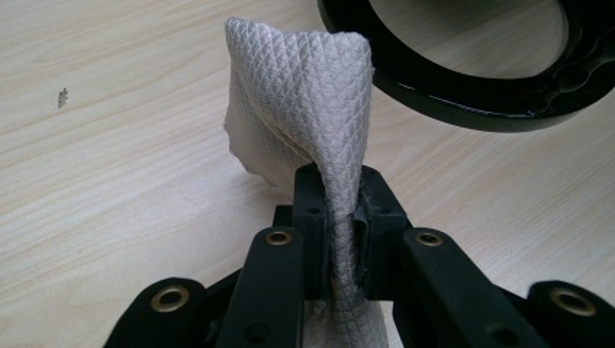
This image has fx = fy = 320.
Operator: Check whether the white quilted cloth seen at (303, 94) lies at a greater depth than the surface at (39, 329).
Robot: No
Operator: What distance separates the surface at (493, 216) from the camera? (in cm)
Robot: Estimated at 21.0 cm.
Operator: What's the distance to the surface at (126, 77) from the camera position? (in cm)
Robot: It's 22.4 cm away.
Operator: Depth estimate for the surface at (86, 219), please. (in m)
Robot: About 0.187 m.
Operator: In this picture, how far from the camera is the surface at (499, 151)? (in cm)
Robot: About 22.9 cm from the camera.
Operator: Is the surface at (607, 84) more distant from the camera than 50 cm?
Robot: No
